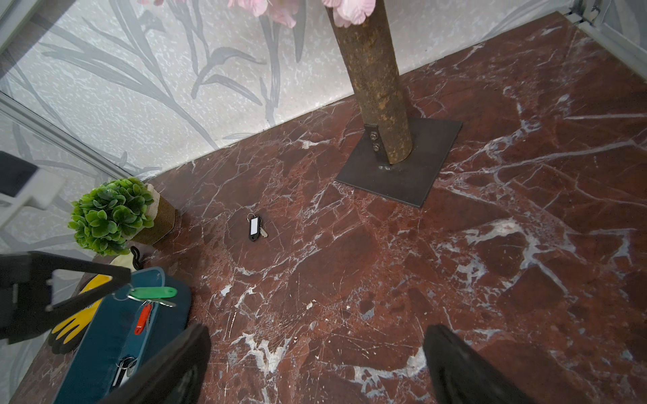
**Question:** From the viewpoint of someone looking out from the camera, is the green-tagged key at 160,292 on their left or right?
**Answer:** Left.

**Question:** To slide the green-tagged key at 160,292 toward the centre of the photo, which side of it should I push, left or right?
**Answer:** Left.

